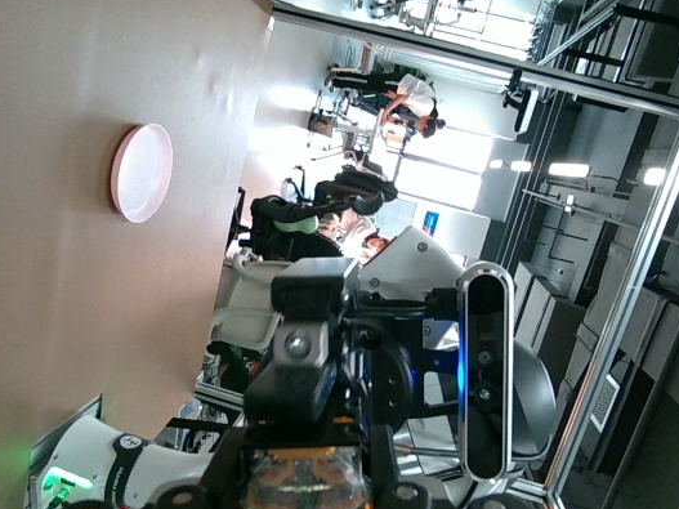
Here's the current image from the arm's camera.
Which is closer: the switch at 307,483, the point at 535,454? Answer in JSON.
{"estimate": "switch at 307,483"}
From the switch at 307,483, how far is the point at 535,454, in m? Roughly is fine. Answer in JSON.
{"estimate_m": 0.17}
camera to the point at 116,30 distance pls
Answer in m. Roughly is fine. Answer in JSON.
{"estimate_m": 0.77}
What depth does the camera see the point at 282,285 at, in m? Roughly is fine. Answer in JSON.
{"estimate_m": 0.17}
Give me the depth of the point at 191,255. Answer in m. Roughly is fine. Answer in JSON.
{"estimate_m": 1.31}
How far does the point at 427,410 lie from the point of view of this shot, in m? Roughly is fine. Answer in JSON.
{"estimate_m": 0.22}
